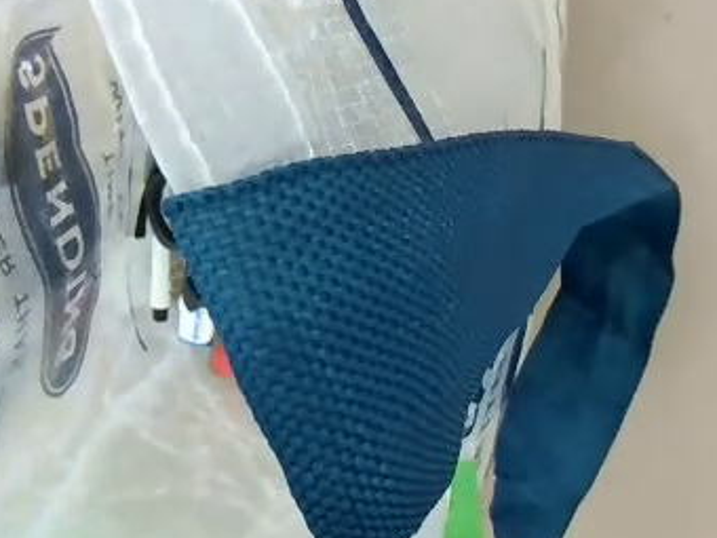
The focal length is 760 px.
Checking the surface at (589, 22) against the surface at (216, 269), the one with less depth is the surface at (216, 269).
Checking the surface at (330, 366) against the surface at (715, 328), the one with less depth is the surface at (330, 366).
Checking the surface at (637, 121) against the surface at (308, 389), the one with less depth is the surface at (308, 389).
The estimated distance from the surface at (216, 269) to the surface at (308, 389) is 0.6 in.
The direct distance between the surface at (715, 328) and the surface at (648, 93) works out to 5.0 in.
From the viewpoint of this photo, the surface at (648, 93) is 13.3 in away.
